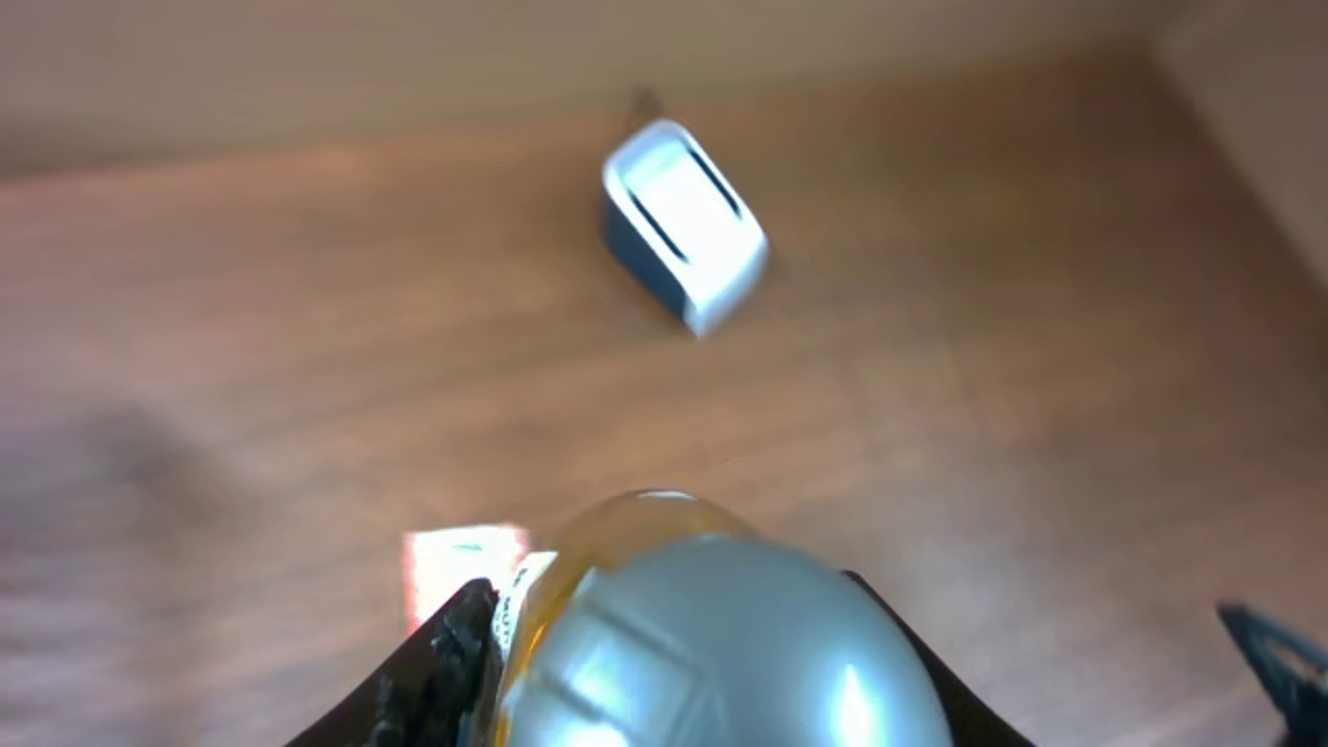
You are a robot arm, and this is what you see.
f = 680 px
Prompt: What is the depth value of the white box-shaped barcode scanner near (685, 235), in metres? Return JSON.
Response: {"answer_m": 0.485}

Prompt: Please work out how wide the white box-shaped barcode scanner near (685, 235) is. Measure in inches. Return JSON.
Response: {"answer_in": 3.9}

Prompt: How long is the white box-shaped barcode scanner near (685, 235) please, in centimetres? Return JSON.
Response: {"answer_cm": 14.6}

